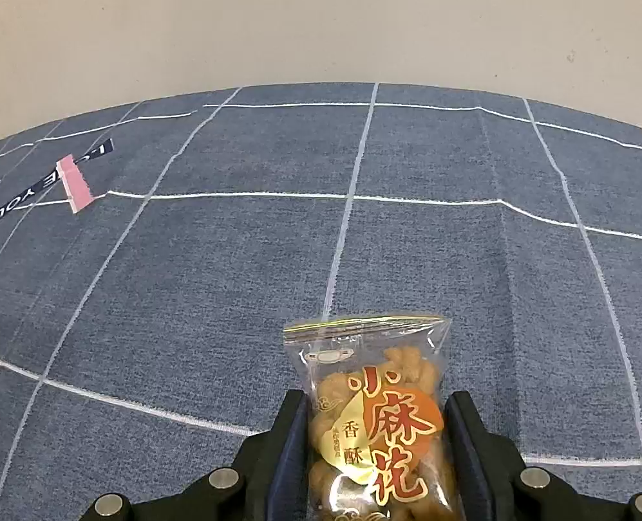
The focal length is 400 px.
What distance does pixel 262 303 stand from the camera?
0.160 m

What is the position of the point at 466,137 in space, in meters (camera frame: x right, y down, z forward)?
(0.093, -0.084, 0.242)

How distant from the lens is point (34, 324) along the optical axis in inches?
6.60

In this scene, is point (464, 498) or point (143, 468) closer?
point (464, 498)

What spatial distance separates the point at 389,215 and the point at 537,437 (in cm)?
12.2

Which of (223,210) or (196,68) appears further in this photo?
(196,68)

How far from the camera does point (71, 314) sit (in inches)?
6.66

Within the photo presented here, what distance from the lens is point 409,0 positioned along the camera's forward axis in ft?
0.869

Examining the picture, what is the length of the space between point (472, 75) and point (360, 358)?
27.6cm

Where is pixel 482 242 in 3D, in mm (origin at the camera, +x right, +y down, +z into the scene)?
(74, -9, 172)

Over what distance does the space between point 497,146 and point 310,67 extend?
181 millimetres

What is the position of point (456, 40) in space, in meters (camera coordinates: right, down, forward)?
(0.103, -0.184, 0.276)

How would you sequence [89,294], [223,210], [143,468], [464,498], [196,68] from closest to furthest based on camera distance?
[464,498] < [143,468] < [89,294] < [223,210] < [196,68]

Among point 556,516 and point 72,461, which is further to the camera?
point 72,461

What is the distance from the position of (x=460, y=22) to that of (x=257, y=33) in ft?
0.566

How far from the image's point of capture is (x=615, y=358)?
121mm

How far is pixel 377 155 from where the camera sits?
0.758 feet

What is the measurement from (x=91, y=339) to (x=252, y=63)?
0.278m

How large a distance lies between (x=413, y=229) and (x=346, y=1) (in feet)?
0.736

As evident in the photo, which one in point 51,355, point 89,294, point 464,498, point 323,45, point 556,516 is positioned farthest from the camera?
point 323,45

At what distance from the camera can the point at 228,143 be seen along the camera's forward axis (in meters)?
0.263

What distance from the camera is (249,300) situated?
16.2 centimetres

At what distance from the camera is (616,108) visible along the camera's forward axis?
0.263 m
